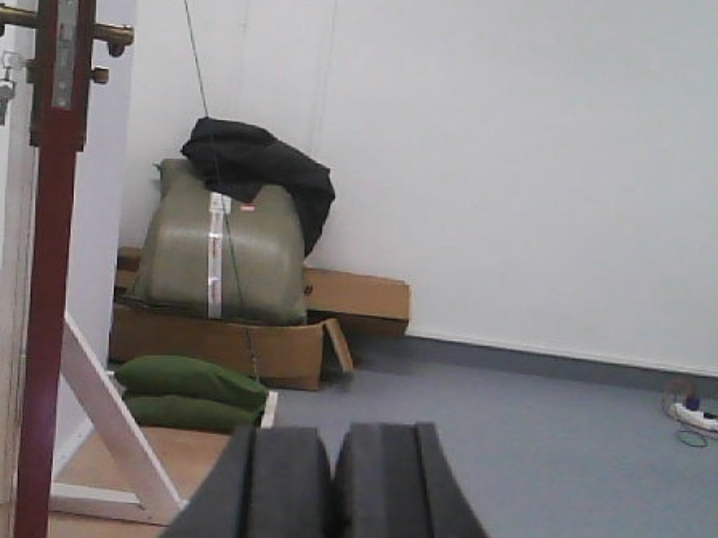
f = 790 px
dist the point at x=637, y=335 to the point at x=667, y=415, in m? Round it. 0.4
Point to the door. x=55, y=330
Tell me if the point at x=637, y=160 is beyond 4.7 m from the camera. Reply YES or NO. NO.
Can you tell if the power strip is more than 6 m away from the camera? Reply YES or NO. NO.
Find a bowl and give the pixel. Not in the image.
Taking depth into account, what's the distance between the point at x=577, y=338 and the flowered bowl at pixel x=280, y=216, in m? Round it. No flowered bowl in view.
